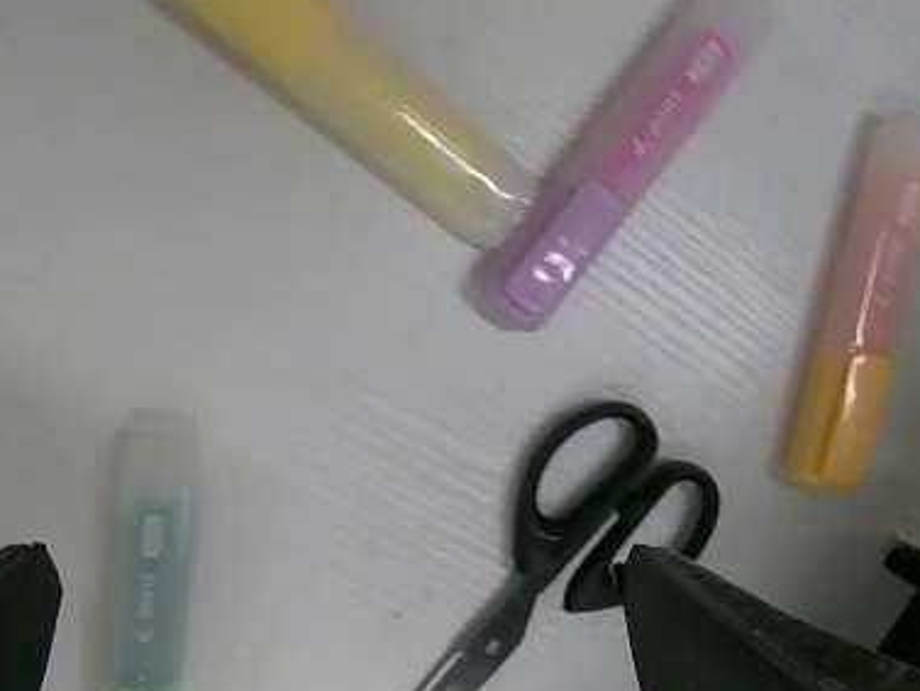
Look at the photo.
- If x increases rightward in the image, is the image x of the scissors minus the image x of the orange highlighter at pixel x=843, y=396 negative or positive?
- negative
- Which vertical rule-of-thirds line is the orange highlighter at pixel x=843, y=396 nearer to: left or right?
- right
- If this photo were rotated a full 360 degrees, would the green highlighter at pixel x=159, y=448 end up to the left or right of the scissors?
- left
